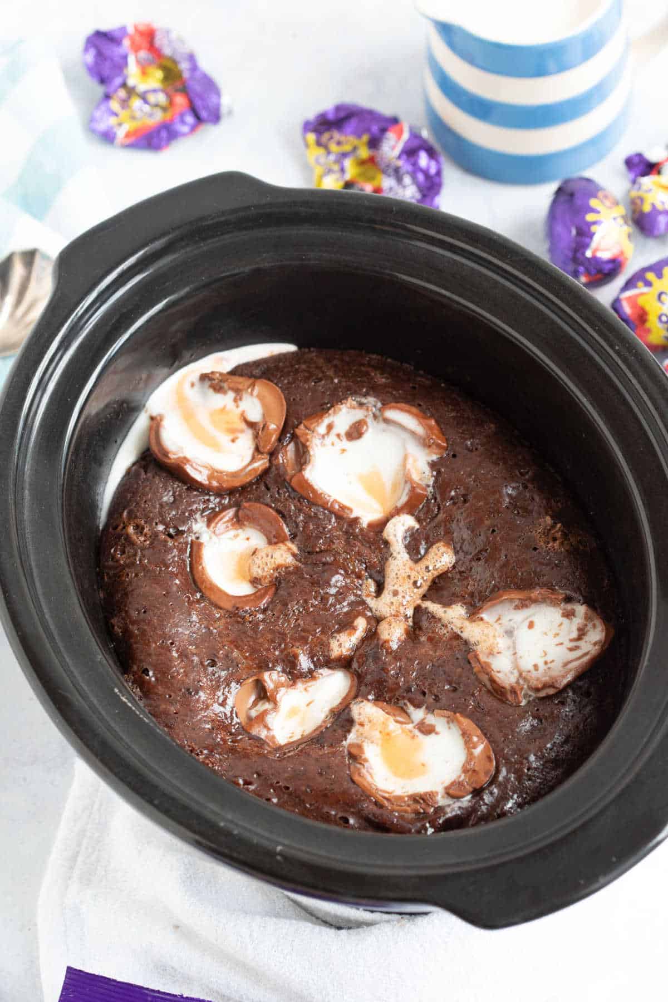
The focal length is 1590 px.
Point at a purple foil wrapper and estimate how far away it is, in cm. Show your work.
Location: (147, 87)
Edge pixels: (87, 38), (199, 127)
Span in pixels = sqrt((199 - 87)^2 + (127 - 38)^2) = 143 px
Real span ≈ 6.5 cm
Depth = focal length * real span / span in pixels = 1590 * 6.5 / 143 = 72.3 cm
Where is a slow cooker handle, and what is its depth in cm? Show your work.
Location: (153, 229)
Edge pixels: (55, 279), (288, 188)
Span in pixels = sqrt((288 - 55)^2 + (279 - 188)^2) = 250 px
Real span ≈ 8.4 cm
Depth = focal length * real span / span in pixels = 1590 * 8.4 / 250 = 53.4 cm
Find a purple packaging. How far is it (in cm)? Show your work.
Location: (372, 155)
Edge pixels: (303, 129), (442, 180)
Span in pixels = sqrt((442 - 303)^2 + (180 - 129)^2) = 148 px
Real span ≈ 6.6 cm
Depth = focal length * real span / span in pixels = 1590 * 6.6 / 148 = 70.9 cm
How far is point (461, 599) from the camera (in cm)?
53.5
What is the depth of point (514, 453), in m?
0.56
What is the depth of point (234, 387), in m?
0.57
